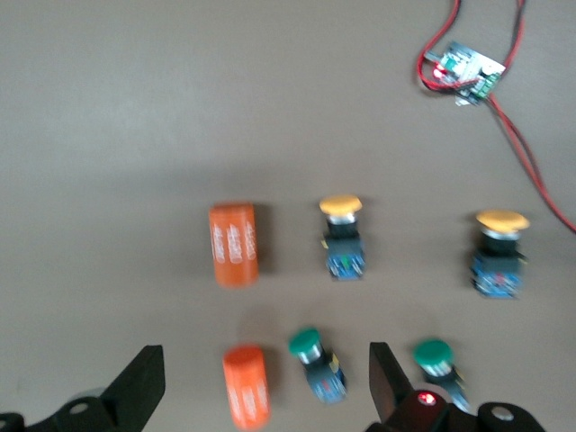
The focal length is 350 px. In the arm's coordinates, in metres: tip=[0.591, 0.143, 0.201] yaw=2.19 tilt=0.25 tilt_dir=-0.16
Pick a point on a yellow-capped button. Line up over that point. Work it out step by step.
Yellow-capped button: pixel (338, 204)
Going straight down, the gripper lands at: (316, 225)
Gap right in the image ≈ 0.023 m
Gap up in the image ≈ 0.028 m
Image right, in the arm's axes = (cos(yaw), sin(yaw)) = (cos(2.19), sin(2.19)) = (-0.580, 0.814)
Image up, in the arm's axes = (-sin(yaw), cos(yaw)) = (-0.814, -0.580)
Move = gap right × image right + gap up × image up = 0.023 × (-0.580, 0.814) + 0.028 × (-0.814, -0.580) = (-0.036, 0.002) m
Target = tip + move = (0.591, 0.143) + (-0.036, 0.002) = (0.555, 0.145) m
Length of the move = √((-0.036)² + 0.002²) = 0.036 m
Lined up before moving (within 0.02 m)? 0.036 ≥ 0.02, so no
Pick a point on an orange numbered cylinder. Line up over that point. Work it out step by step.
Orange numbered cylinder: pixel (232, 229)
Going straight down, the gripper lands at: (316, 225)
Gap right in the image ≈ -0.078 m
Gap up in the image ≈ 0.005 m
Image right, in the arm's axes = (cos(yaw), sin(yaw)) = (cos(2.19), sin(2.19)) = (-0.580, 0.814)
Image up, in the arm's axes = (-sin(yaw), cos(yaw)) = (-0.814, -0.580)
Move = gap right × image right + gap up × image up = -0.078 × (-0.580, 0.814) + 0.005 × (-0.814, -0.580) = (0.041, -0.066) m
Target = tip + move = (0.591, 0.143) + (0.041, -0.066) = (0.632, 0.077) m
Length of the move = √(0.041² + (-0.066)²) = 0.078 m
Lined up before moving (within 0.02 m)? 0.078 ≥ 0.02, so no
